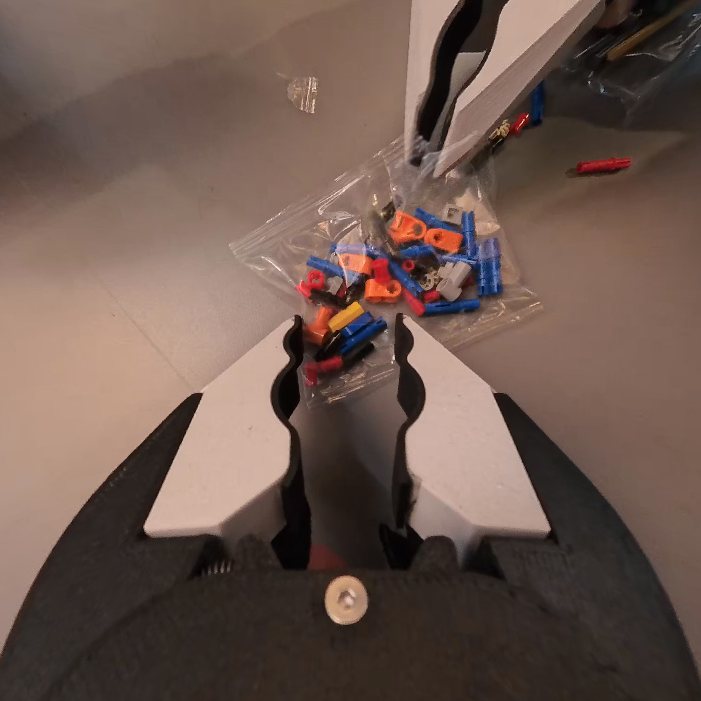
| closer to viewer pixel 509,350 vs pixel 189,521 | Pixel 189,521 |
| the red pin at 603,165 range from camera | 17 centimeters |
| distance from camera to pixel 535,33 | 11 centimeters |
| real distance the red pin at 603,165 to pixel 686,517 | 16 centimeters |
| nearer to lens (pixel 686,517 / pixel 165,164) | Pixel 686,517 |
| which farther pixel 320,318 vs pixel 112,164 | Pixel 112,164 |
